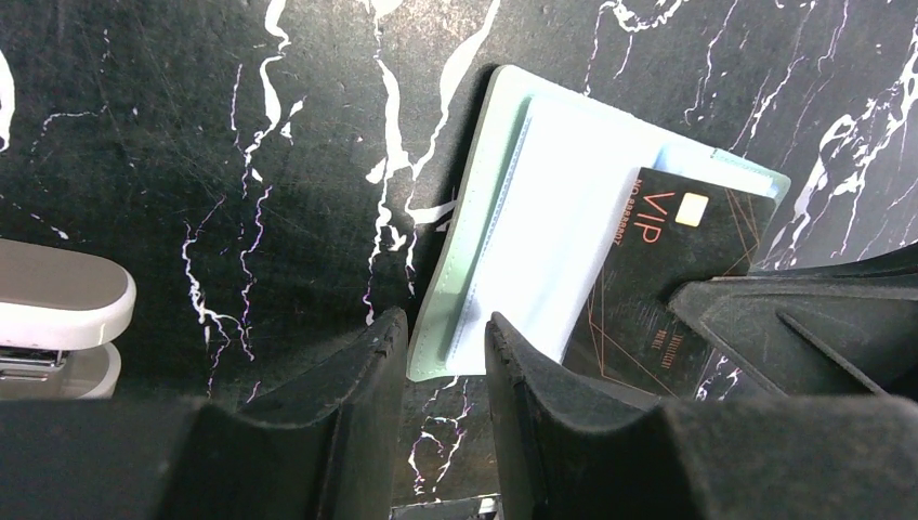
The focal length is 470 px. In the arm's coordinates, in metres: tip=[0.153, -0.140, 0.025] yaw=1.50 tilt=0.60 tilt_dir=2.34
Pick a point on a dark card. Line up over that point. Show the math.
Dark card: at (693, 224)
Spot straight below the gripper: (433, 308)
Offset right in the picture ≈ 0.095 m
Offset up in the picture ≈ 0.021 m
Picture right, in the arm's axes = (cos(yaw), sin(yaw)) = (cos(1.50), sin(1.50)) = (0.071, 0.997)
Picture up, in the arm's axes = (-sin(yaw), cos(yaw)) = (-0.997, 0.071)
Move = offset right × picture right + offset up × picture up = 0.095 × (0.071, 0.997) + 0.021 × (-0.997, 0.071) = (-0.014, 0.096) m
Target = tip + move = (0.153, -0.140) + (-0.014, 0.096) = (0.139, -0.044) m
Distance to move = √((-0.014)² + 0.096²) = 0.097 m
Lined up before the move (within 0.02 m)? 0.097 ≥ 0.02, so no
